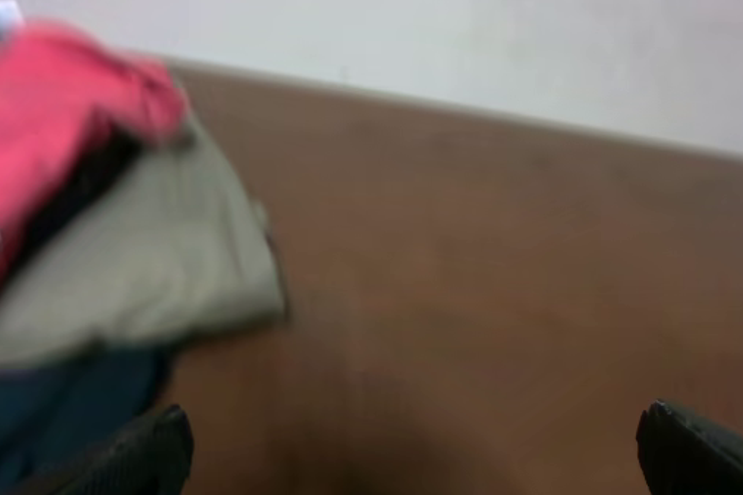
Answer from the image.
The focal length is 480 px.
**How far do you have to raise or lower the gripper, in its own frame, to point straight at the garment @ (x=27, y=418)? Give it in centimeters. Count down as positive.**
6.6

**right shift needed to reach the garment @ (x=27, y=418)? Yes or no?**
No

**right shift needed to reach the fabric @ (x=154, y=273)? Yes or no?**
No

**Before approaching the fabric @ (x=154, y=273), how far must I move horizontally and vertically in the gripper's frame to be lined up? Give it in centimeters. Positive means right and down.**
-12.1, 3.0

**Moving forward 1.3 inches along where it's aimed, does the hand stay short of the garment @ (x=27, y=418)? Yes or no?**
Yes

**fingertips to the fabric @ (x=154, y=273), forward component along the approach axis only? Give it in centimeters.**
12.2

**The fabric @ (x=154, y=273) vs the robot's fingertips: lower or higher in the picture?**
Higher

